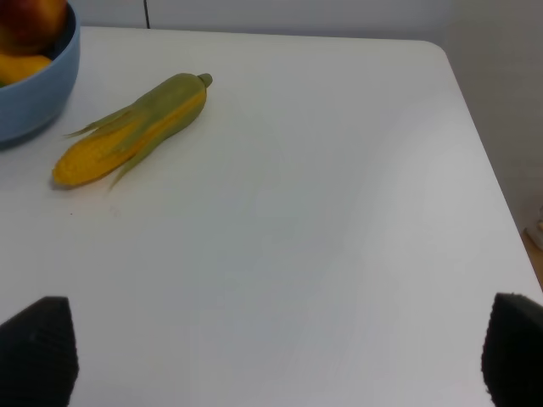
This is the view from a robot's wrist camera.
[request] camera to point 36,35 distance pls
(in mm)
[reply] 510 mm
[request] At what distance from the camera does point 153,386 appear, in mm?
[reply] 382 mm
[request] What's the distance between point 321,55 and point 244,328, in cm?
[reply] 39.9 cm
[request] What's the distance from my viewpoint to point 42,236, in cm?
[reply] 45.8 cm
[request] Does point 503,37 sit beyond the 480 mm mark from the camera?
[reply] Yes
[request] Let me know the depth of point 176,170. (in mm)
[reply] 521 mm
